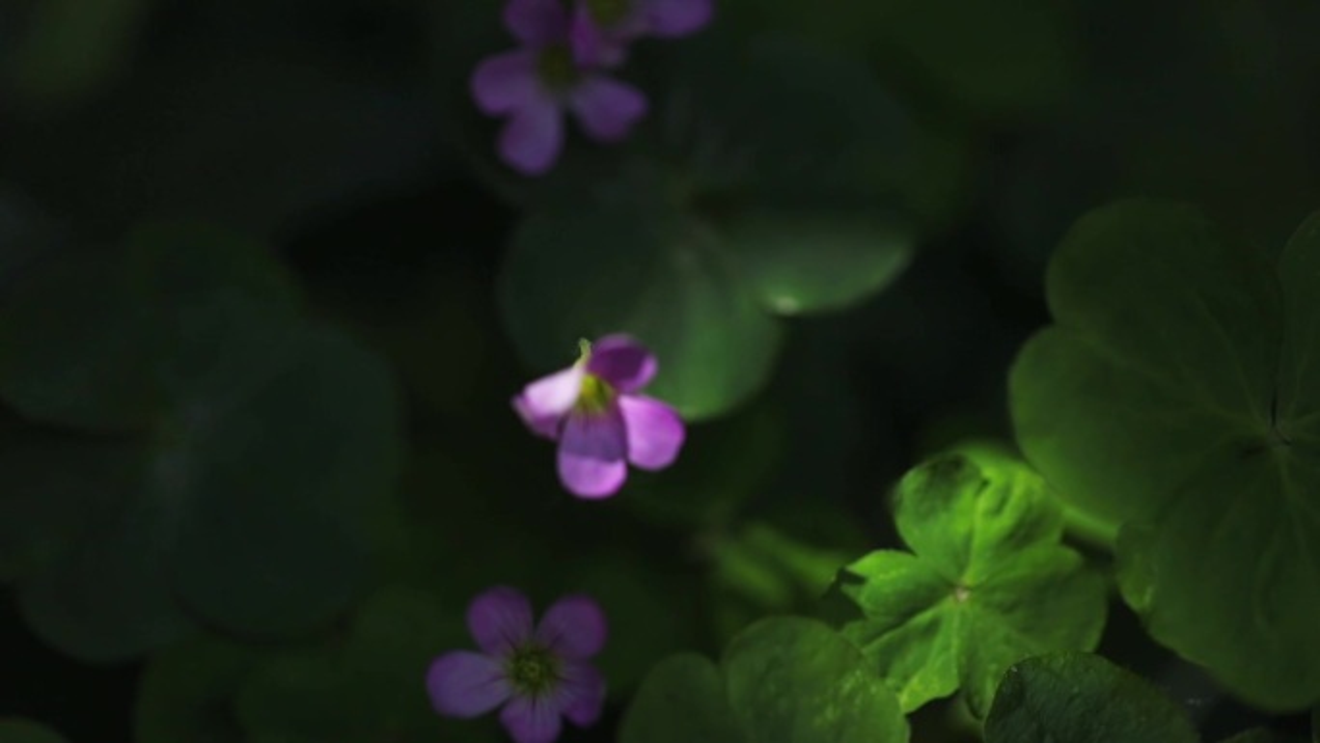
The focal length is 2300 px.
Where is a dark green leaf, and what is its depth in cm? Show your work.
Pixel: (639, 302)
Edges: (512, 249), (772, 356)
Apparent size = √((772 - 512)² + (356 - 249)²) = 281 px
True size ≈ 2.9 cm
Distance from the camera = focal length · true size / apparent size = 2300 · 2.9 / 281 = 23.7 cm
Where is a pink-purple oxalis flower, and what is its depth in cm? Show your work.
Pixel: (603, 417)
Edges: (570, 367), (641, 467)
Apparent size = √((641 - 570)² + (467 - 367)²) = 123 px
True size ≈ 1.1 cm
Distance from the camera = focal length · true size / apparent size = 2300 · 1.1 / 123 = 20.6 cm
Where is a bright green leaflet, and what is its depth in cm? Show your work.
Pixel: (967, 583)
Edges: (867, 657), (1060, 512)
Apparent size = √((1060 - 867)² + (657 - 512)²) = 241 px
True size ≈ 2.1 cm
Distance from the camera = focal length · true size / apparent size = 2300 · 2.1 / 241 = 20.0 cm
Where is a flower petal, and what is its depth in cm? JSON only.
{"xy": [593, 454], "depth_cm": 20.8}
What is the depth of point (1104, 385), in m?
0.207
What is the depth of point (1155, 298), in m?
0.206
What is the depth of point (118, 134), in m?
0.276
